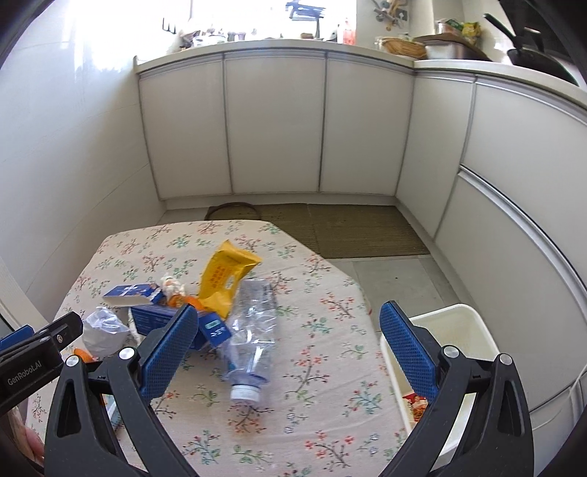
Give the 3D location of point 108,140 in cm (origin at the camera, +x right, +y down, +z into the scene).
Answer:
(-65.7, -37.3, 56.0)

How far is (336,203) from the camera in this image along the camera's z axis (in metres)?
1.11

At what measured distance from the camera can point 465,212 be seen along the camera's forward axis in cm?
56.2

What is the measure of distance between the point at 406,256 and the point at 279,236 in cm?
59.9

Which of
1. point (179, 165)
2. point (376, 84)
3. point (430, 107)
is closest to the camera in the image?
point (430, 107)

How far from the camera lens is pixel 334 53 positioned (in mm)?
646

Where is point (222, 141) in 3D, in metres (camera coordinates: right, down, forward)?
(-0.281, -0.432, 0.863)

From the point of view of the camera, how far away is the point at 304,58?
2.165 feet

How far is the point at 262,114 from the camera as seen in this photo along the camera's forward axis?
2.638 ft

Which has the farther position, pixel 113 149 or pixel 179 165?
pixel 179 165

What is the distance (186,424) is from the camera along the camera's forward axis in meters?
0.18

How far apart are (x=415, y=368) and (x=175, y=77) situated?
3.517ft

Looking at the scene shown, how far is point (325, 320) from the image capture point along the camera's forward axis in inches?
12.53

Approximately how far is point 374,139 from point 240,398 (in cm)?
102.3

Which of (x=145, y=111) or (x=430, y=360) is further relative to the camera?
(x=145, y=111)

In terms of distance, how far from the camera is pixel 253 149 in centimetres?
89.9

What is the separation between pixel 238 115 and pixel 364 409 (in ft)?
3.20

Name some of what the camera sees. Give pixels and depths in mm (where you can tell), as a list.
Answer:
- woven mat [352,231]: 949 mm
- white bin [454,330]: 330 mm
- crushed clear plastic bottle [249,330]
- red wrapper [414,401]
- basket [401,45]
